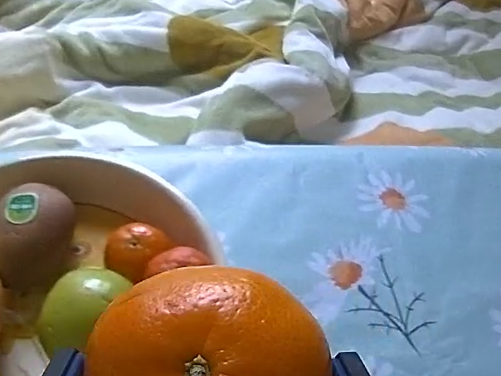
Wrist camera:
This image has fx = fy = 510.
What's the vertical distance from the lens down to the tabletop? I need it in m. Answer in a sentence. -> It's 0.252 metres up.
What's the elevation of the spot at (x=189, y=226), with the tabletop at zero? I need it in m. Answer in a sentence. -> Its height is 0.032 metres.
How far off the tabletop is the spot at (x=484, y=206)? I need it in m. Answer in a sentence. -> Its height is 0.000 metres.
